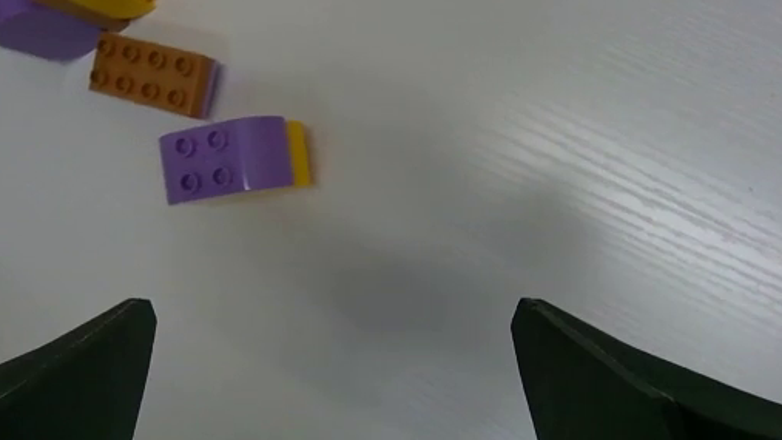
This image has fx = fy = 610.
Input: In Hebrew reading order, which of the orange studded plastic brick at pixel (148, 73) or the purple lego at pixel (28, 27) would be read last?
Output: the purple lego
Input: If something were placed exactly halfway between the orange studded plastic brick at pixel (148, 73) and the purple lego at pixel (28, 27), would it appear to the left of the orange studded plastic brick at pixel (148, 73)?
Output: yes
